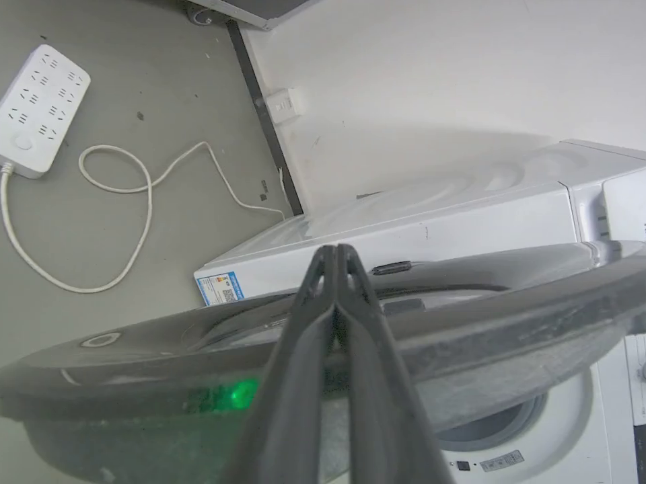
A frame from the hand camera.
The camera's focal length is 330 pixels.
> Does pixel (270, 179) lie beyond 200 cm of the camera?
no
> Judge whether the power strip at pixel (34, 111) lies more than 76 cm away from the camera.
no
> At what distance from the camera does pixel (256, 128) appear? (in centimetres) No need to be exact. Reply in plain English.
Depth: 111 cm.
> Find the distance between pixel (10, 165) and the camera. (in centimetres) No need to be exact. Reply in plain English.
Somewhere near 51 cm.
> Figure out whether pixel (235, 267) or pixel (282, 199) is nearer the camera. Reply in plain English.
Pixel (235, 267), by the look of it.
